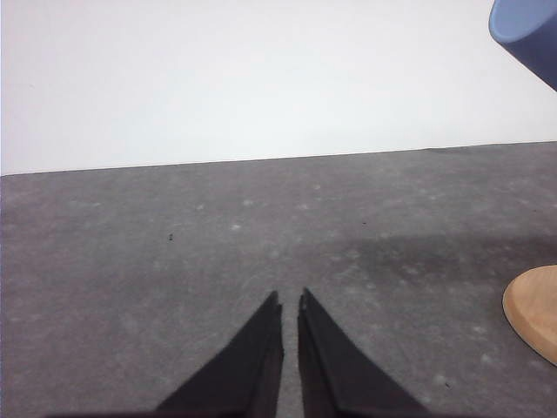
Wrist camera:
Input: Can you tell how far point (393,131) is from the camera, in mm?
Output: About 754 millimeters.
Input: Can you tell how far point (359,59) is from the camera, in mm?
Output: About 691 millimeters.
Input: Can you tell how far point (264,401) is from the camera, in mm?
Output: About 85 millimeters.
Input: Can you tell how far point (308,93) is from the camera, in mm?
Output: About 703 millimeters.
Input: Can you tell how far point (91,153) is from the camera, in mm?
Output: About 697 millimeters.
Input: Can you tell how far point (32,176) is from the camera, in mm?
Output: About 675 millimeters.
